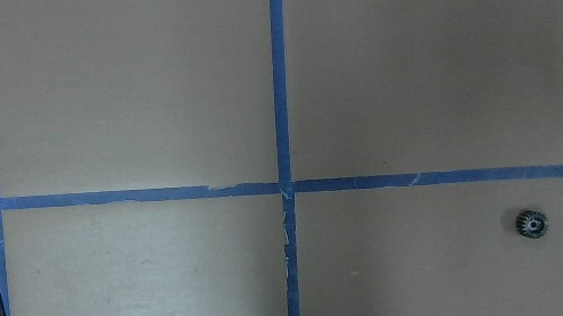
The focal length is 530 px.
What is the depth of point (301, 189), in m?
0.429
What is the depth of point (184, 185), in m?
0.430
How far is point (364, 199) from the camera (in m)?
0.428
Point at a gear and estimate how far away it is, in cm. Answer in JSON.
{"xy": [531, 224], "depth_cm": 42.2}
